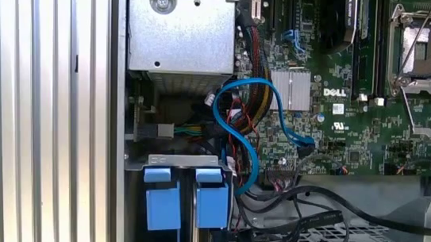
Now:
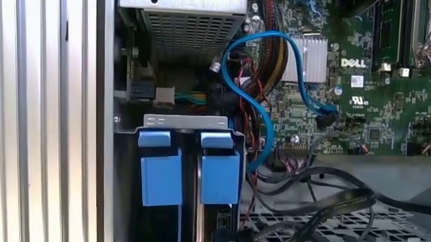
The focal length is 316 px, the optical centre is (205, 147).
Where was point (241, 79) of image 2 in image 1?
[232, 111]
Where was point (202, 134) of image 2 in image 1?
[197, 170]
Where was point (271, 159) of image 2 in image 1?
[261, 179]
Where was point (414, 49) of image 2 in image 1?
[389, 80]
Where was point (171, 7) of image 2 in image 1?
[171, 69]
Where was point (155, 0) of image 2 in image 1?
[157, 64]
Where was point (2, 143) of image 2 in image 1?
[18, 165]
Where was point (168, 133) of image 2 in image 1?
[169, 170]
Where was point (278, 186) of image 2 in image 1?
[268, 203]
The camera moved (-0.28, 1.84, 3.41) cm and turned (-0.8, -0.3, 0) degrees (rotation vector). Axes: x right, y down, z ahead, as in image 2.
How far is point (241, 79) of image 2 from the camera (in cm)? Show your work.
Same point in image 1: (232, 111)
Lens distortion: small
Without the rotation = (232, 111) rotated by (0.8, 0.3, 0) degrees = (234, 107)
Disparity in y = 107 - 79 = 28 px
Pixels from centre = 107 - 147 = -40 px
Depth = (focal length * move down - pixels from centre * move ahead) / disparity = (316 * 1.84 - (-40) * 3.41) / 28 = (581.44 - (-136.4)) / 28 = 717.84 / 28 = 25.6 cm
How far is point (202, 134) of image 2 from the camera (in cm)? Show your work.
Same point in image 1: (197, 170)
Lens distortion: small
Without the rotation = (197, 170) rotated by (0.8, 0.3, 0) degrees = (199, 166)
Disparity in y = 166 - 134 = 32 px
Pixels from centre = 166 - 147 = 19 px
Depth = (focal length * move down - pixels from centre * move ahead) / disparity = (316 * 1.84 - 19 * 3.41) / 32 = (581.44 - 64.79) / 32 = 516.65 / 32 = 16.1 cm
